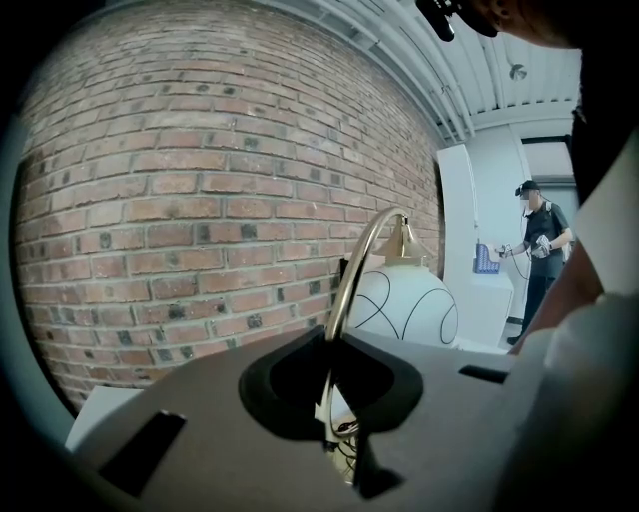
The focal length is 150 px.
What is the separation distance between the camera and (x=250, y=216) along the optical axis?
0.341 meters

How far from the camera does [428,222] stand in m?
0.962

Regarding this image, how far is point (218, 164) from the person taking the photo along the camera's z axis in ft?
0.936

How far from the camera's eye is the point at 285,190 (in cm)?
38.4

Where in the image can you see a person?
[538,256]

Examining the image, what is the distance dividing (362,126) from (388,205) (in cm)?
37.9

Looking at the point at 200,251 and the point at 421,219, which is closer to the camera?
the point at 200,251

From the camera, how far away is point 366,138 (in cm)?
55.2

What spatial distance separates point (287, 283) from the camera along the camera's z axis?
0.408 metres

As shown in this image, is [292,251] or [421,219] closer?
[292,251]

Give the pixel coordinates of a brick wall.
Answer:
[181, 200]

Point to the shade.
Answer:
(403, 306)

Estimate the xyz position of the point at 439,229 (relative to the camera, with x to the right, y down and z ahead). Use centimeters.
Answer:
(105.5, -22.0, 113.4)

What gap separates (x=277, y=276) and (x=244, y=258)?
98 millimetres

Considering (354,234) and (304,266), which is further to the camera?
(354,234)

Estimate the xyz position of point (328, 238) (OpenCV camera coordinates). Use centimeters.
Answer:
(2.4, -5.0, 47.5)

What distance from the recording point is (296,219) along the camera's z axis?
16.23 inches

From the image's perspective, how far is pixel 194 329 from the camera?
0.277 meters

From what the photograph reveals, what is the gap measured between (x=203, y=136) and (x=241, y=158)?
115mm

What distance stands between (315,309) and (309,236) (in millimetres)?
230
